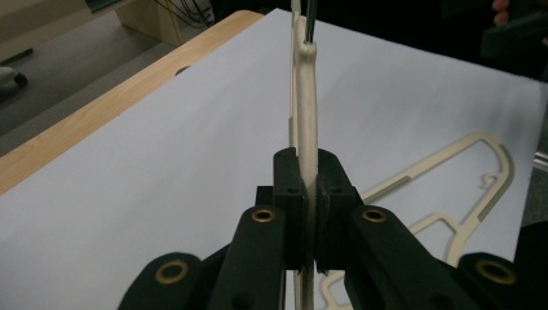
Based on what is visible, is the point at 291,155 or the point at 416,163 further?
the point at 416,163

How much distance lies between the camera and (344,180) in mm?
86

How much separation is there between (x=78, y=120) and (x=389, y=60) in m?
0.511

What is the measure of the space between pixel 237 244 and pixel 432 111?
0.403 metres

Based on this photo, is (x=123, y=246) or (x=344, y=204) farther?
(x=123, y=246)

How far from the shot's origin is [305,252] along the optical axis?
8.7 centimetres

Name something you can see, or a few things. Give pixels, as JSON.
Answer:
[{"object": "hanger", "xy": [304, 97]}]

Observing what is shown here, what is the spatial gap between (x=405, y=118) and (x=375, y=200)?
141mm

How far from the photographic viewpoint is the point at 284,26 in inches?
21.58

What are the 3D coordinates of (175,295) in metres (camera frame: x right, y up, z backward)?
(-0.018, -0.026, -0.051)

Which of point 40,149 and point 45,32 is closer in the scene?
point 40,149

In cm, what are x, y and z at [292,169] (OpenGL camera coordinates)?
(0.6, -0.5, -9.2)

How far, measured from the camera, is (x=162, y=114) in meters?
0.408

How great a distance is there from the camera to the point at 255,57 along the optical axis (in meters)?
0.487

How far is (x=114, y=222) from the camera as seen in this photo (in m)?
0.305

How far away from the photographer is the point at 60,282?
0.879 feet

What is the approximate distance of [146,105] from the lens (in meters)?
0.421

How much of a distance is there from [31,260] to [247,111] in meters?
0.294
